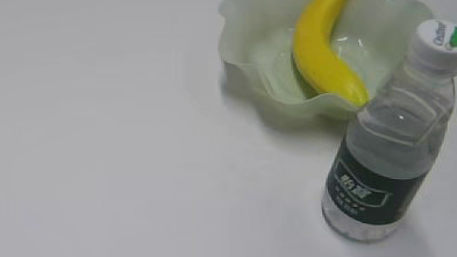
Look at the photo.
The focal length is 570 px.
> I'm curious how wide the bottle is.
I'd put it at 4.9 centimetres.
> How far away does the bottle sit from the point where this was shot?
It's 33.7 centimetres away.
